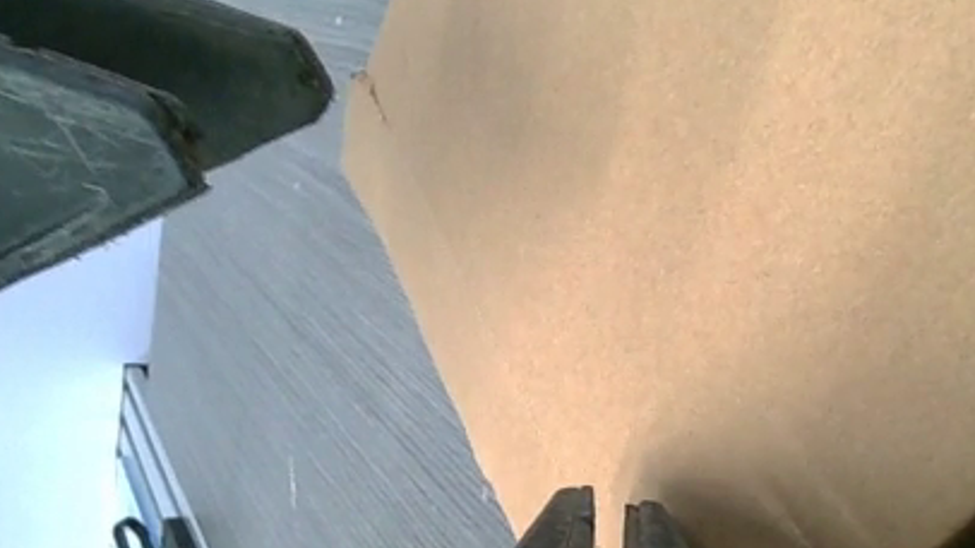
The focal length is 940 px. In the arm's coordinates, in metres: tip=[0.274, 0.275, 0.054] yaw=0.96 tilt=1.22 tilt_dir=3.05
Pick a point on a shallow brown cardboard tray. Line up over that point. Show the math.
Shallow brown cardboard tray: at (856, 195)
Going straight down, the gripper lands at: (652, 512)
Gap right in the picture ≈ 0.045 m
Gap up in the picture ≈ 0.042 m
Picture right, in the arm's axes = (cos(yaw), sin(yaw)) = (cos(0.96), sin(0.96)) = (0.574, 0.819)
Picture up, in the arm's axes = (-sin(yaw), cos(yaw)) = (-0.819, 0.574)
Move = gap right · picture right + gap up · picture up = 0.045 · (0.574, 0.819) + 0.042 · (-0.819, 0.574) = (-0.009, 0.061) m
Target = tip + move = (0.274, 0.275) + (-0.009, 0.061) = (0.265, 0.336) m
Distance to move = √((-0.009)² + 0.061²) = 0.062 m
Lined up already (within 0.02 m)? 0.062 ≥ 0.02, so no
